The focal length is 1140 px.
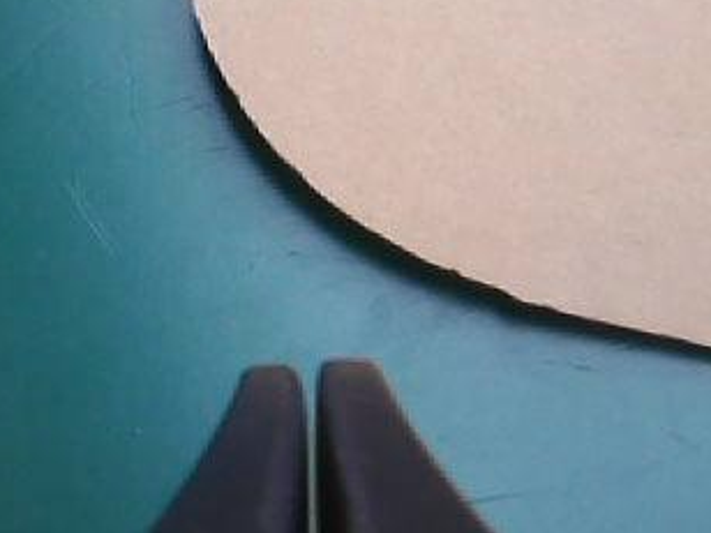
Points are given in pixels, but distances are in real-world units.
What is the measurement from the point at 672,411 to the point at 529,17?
9.8cm

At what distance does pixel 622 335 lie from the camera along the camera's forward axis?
0.824 feet

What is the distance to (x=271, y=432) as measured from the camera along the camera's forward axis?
0.101 meters

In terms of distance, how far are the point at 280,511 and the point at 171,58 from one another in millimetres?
198

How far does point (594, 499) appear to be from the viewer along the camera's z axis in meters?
0.240

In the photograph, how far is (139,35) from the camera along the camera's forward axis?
0.892 feet

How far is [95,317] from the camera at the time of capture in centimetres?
24.9

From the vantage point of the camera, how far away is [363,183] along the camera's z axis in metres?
0.260

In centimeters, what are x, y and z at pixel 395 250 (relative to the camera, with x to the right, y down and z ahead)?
(0.9, -0.4, 25.6)

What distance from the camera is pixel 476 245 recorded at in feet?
0.841

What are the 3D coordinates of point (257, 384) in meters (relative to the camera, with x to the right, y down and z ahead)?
(-0.009, 0.011, 0.111)

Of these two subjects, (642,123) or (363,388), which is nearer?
(363,388)

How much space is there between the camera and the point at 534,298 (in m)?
0.252

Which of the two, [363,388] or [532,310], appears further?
[532,310]

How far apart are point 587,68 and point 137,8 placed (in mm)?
110

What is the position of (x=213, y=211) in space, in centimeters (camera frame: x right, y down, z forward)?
(-3.2, -1.3, 25.8)

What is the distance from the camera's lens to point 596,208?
0.853 ft

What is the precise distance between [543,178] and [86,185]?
105 mm

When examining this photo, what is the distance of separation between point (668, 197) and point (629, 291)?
0.082 ft

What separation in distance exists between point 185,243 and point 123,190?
2.0 cm

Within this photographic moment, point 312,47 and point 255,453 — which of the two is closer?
point 255,453
